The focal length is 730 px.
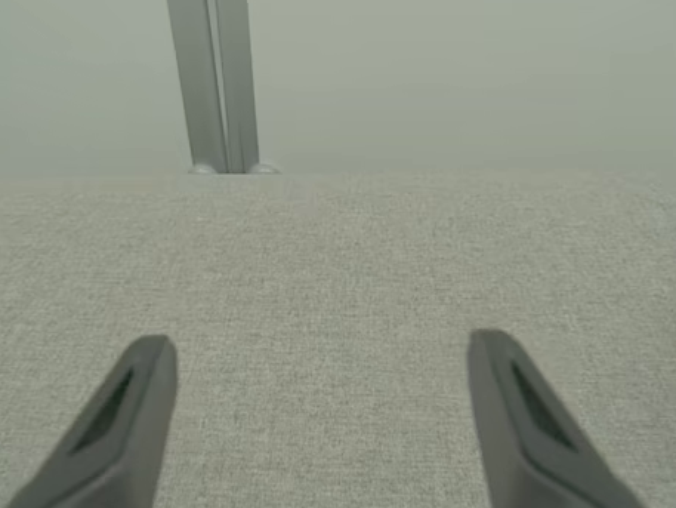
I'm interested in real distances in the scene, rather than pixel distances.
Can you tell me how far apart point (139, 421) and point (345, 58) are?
0.677m

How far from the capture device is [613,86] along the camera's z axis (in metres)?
0.732

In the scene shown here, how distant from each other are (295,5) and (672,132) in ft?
1.286

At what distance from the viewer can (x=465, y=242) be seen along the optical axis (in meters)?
0.397

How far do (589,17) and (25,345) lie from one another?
0.591 meters

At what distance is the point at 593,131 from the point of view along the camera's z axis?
0.757m

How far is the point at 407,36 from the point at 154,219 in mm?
390

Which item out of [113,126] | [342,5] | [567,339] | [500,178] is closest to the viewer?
[567,339]

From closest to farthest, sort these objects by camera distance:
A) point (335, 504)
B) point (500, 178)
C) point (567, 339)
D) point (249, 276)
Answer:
1. point (335, 504)
2. point (567, 339)
3. point (249, 276)
4. point (500, 178)

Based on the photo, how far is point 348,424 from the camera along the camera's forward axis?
279mm

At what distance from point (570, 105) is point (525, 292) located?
1.461ft

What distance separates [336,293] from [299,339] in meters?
0.038

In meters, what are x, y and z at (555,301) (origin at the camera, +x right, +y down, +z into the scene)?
(0.102, 0.023, 0.348)

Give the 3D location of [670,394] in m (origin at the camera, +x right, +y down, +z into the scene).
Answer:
(0.132, 0.056, 0.295)

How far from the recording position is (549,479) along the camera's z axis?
0.267 feet

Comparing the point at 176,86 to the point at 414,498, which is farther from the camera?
the point at 176,86

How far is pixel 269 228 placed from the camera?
410 mm

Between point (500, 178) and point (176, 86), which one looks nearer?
point (500, 178)

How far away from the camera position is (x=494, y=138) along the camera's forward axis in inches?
30.25

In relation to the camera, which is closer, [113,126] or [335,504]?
[335,504]

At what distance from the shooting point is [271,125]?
77.6cm

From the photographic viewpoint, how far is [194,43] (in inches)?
28.89

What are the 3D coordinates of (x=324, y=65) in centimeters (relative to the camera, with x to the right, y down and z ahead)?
(-1.3, -18.5, 73.8)
